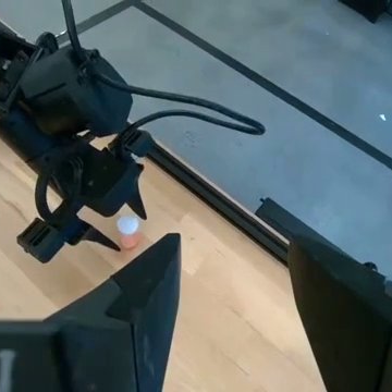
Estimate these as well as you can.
how much to nudge the hand left or right for the bottle @ x=129, y=230
A: right by 3.8 inches B: left by 3.8 inches
B

how far till the fingertips are even with the bottle @ x=129, y=230
A: 18.8 inches B: 11.9 inches C: 7.5 inches
B

